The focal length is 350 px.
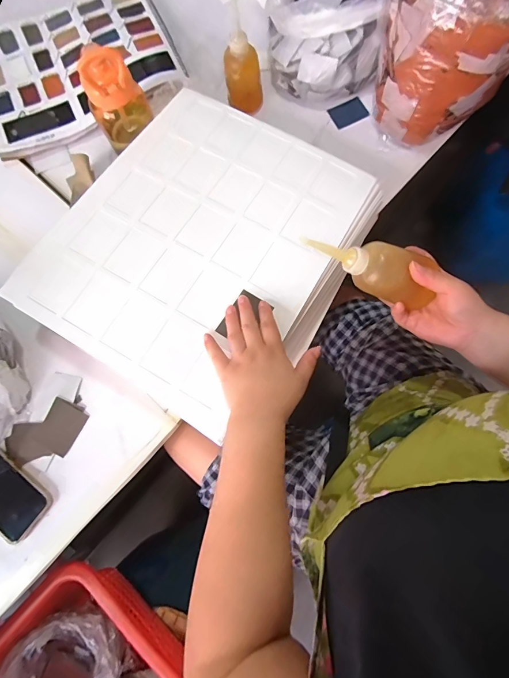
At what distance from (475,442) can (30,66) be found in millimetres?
927

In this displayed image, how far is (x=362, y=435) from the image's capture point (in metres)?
0.450

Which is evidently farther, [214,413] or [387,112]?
[387,112]

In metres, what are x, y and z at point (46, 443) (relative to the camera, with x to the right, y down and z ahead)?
(-0.306, 0.153, 0.546)

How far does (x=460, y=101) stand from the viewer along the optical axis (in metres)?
0.513

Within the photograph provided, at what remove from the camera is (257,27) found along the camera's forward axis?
68.4cm

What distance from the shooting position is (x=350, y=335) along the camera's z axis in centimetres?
63.4

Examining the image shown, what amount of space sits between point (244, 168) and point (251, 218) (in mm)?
86

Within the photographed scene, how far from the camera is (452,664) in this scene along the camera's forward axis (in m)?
0.171

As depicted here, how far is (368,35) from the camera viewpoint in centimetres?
53.9

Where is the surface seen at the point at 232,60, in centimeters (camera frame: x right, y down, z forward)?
(-3.5, -45.9, 56.0)

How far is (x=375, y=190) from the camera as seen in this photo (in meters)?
0.520

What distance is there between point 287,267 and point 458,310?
0.704 ft

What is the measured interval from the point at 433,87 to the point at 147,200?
458mm

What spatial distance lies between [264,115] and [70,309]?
51.4cm

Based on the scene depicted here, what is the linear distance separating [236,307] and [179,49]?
55.5 cm

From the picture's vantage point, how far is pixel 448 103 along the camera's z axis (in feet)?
1.697

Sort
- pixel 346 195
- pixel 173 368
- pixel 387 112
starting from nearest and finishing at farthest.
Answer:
pixel 173 368 < pixel 346 195 < pixel 387 112

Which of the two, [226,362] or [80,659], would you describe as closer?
[226,362]

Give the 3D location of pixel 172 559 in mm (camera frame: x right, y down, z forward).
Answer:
(-196, 532, 891)

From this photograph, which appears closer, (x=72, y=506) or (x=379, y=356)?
(x=72, y=506)

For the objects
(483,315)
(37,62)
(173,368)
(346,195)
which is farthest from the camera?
(37,62)

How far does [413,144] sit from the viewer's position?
1.950 ft
